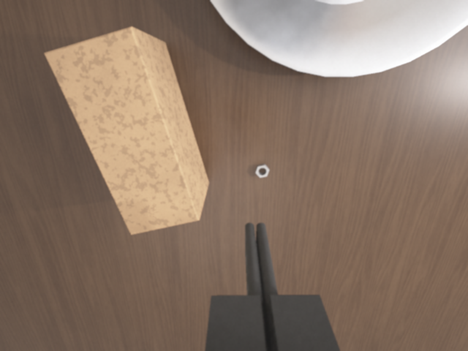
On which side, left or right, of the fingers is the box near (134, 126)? left
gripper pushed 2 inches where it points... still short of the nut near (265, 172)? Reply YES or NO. YES
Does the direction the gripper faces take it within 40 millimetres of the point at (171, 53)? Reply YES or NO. NO
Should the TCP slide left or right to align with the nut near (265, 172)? From what I can see, right.
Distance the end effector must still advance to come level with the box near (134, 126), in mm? The box near (134, 126) is 35 millimetres ahead.
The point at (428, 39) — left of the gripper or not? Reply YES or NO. NO
